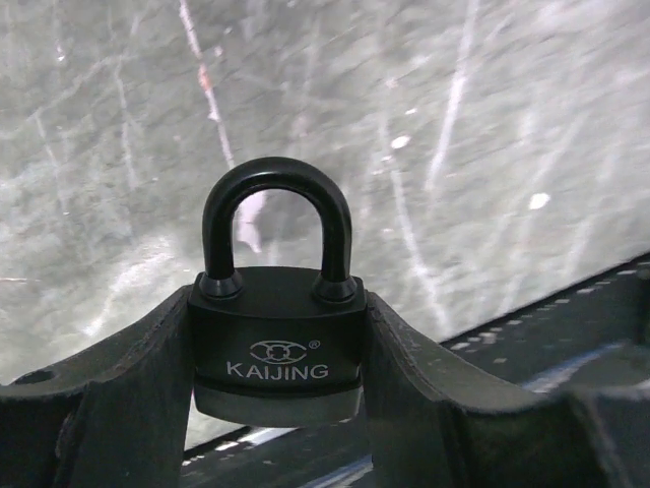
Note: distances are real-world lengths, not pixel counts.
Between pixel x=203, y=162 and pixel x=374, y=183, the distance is 8.6 cm.
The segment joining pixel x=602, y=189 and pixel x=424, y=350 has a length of 25.5 cm.
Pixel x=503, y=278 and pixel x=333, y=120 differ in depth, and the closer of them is pixel x=333, y=120.
